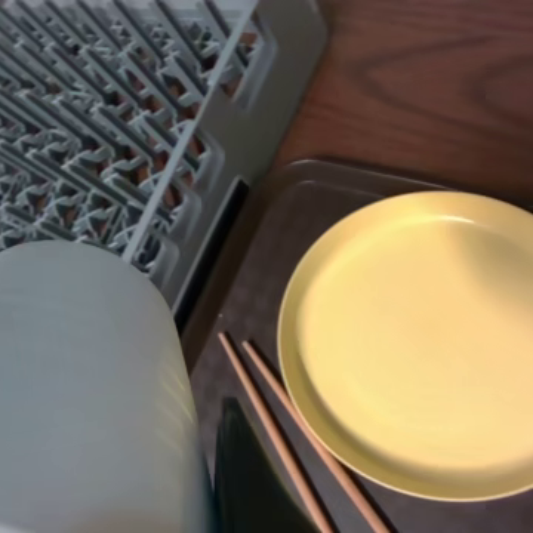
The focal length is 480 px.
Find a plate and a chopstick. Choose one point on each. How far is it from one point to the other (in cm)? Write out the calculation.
Plate: at (453, 342), depth ≈ 29.4 cm
Chopstick: at (301, 486), depth ≈ 30.9 cm
Difference across the image ≈ 13.1 cm
Depth difference = 30.9 - 29.4 = 1.5 cm
Total distance = √(difference across the image² + depth difference²) = √(13.1² + 1.5²) = 13.2 cm
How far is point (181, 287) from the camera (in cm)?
36.4
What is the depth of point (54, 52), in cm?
48.2
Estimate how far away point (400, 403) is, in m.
0.298
